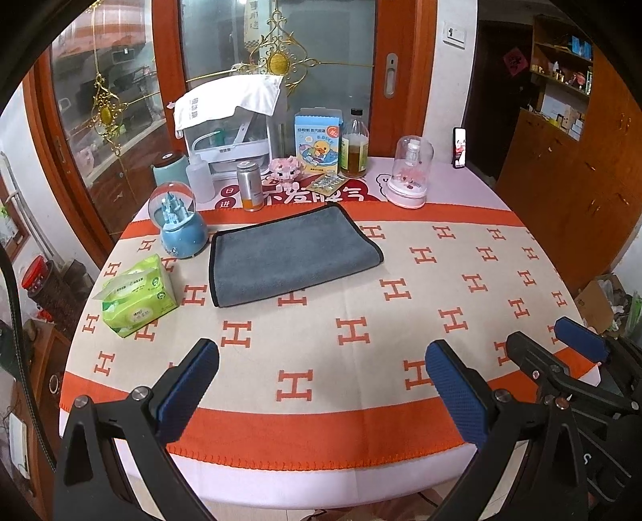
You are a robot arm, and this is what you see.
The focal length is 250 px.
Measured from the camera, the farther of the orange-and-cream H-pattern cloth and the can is the can.
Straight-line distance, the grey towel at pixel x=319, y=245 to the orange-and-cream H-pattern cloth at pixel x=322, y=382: 9.9 inches.
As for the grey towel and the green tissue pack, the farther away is the grey towel.
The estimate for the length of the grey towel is 11.6 inches.
